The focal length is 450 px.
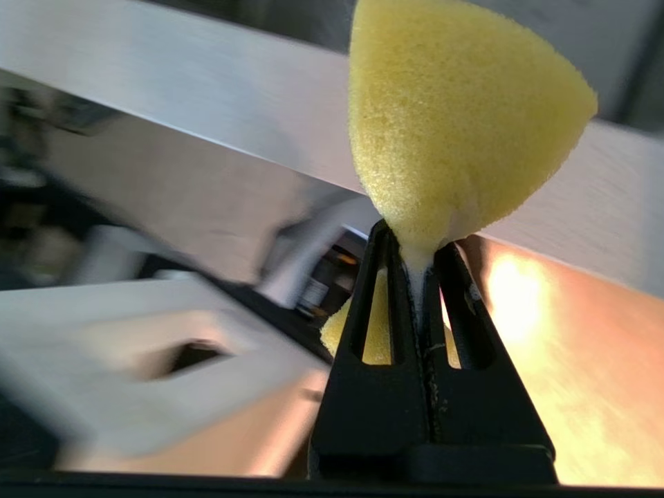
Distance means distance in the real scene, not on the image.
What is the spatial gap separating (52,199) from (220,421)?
38.1cm

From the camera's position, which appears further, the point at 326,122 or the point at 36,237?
the point at 36,237

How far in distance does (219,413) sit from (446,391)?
25.2 cm

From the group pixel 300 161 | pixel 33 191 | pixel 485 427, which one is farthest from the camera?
pixel 33 191

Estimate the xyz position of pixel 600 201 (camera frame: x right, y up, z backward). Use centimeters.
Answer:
(19.2, 3.4, -30.5)

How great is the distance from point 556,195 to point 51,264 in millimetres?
528

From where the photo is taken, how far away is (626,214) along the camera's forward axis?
0.983ft

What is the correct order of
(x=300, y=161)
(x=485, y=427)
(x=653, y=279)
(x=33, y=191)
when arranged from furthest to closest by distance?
(x=33, y=191) → (x=300, y=161) → (x=653, y=279) → (x=485, y=427)

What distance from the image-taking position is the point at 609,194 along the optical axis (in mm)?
302

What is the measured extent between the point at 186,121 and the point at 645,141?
381mm

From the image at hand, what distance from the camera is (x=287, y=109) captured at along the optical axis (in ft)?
1.27

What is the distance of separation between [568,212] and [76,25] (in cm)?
48.7

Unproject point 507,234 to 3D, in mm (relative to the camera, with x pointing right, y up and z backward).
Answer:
(134, 11, -332)

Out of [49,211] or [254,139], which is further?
[49,211]

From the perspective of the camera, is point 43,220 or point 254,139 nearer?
point 254,139

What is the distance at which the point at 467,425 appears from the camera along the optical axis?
0.233ft

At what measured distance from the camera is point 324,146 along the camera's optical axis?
37.7cm

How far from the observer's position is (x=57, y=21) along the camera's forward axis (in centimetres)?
46.0

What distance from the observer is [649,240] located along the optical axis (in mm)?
297

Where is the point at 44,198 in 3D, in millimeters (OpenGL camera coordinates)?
(-329, 57, -528)

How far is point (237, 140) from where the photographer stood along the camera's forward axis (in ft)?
1.34

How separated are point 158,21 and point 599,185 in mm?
405

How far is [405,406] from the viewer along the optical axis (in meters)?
0.07
